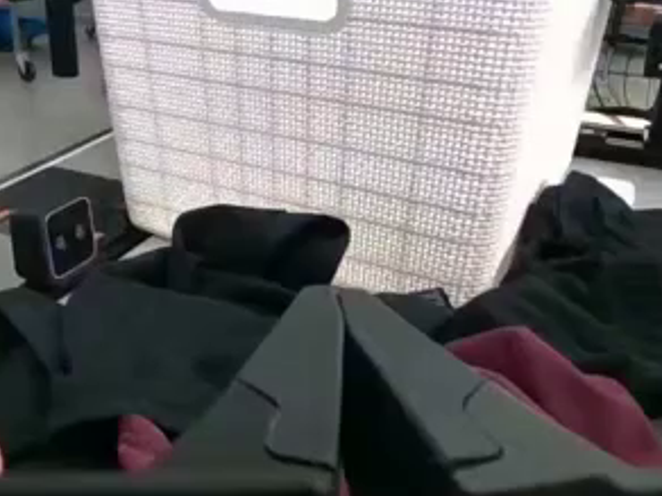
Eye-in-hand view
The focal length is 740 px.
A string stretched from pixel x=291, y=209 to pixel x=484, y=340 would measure 25.4 centimeters.
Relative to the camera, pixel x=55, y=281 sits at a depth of 42.8 centimeters.
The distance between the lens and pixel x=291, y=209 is 45.3 centimeters.
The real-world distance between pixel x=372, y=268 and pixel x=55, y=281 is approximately 18.9 centimeters.
